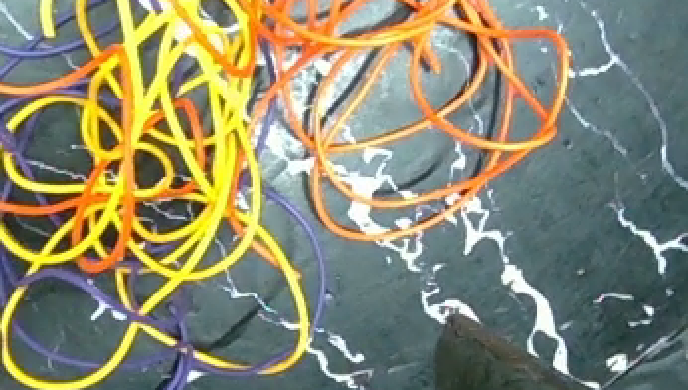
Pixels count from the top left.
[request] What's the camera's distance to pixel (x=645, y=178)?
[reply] That's 283 millimeters.
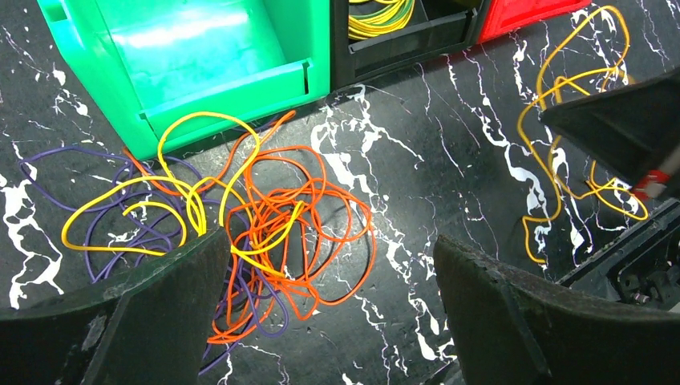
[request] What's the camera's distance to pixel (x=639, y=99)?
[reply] That's 208 millimeters.
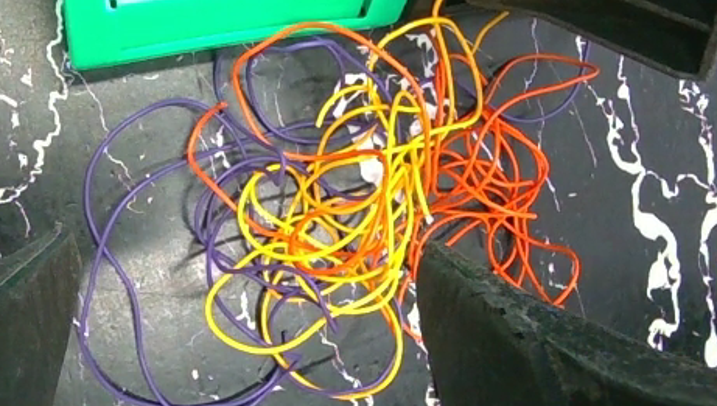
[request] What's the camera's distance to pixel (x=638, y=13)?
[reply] That's 213 millimeters.
